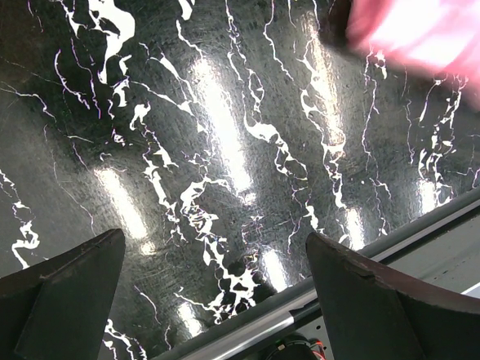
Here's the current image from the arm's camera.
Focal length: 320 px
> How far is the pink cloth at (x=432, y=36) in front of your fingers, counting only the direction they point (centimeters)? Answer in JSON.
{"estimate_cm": 20.4}
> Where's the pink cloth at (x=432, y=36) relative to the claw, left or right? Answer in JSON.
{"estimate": "right"}
